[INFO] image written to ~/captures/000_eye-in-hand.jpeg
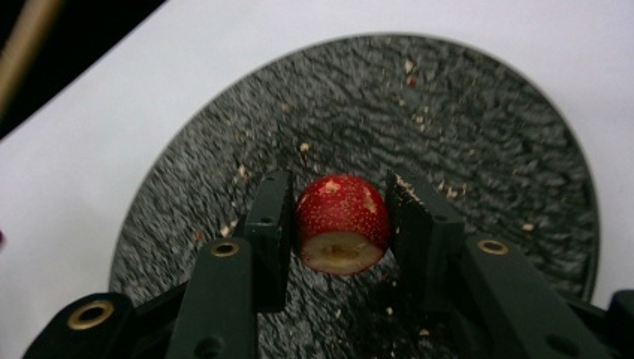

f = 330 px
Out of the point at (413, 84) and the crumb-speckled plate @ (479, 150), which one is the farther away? the point at (413, 84)
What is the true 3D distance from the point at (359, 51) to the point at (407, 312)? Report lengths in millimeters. approximately 140 mm
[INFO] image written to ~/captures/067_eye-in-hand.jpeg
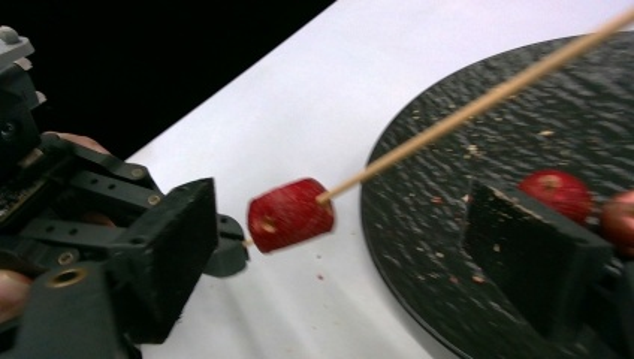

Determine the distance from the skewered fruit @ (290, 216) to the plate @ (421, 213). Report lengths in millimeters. approximately 81 mm
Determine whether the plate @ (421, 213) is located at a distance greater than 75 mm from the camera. yes
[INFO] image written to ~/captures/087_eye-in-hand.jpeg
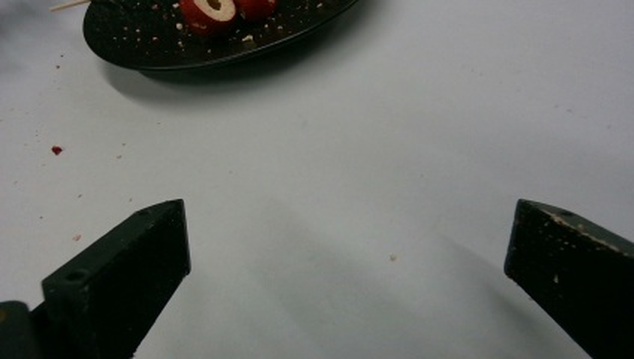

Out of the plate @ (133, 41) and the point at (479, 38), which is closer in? the point at (479, 38)
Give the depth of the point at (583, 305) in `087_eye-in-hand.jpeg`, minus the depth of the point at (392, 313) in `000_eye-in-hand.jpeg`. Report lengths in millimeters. -47 mm
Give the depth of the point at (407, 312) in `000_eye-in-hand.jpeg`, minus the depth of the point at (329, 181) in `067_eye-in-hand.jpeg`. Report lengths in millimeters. -137 mm
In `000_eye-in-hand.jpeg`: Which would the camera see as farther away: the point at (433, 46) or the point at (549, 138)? the point at (433, 46)
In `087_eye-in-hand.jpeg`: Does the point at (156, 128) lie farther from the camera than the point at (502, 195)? yes
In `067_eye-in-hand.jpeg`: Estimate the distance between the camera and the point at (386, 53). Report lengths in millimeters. approximately 337 mm
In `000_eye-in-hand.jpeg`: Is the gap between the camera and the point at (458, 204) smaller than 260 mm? yes
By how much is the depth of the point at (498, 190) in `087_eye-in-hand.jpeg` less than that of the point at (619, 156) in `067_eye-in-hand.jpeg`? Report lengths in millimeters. 34 mm
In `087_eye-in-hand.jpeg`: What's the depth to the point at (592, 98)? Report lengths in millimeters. approximately 141 mm
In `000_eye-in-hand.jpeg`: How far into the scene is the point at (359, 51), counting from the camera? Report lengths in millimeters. approximately 186 mm
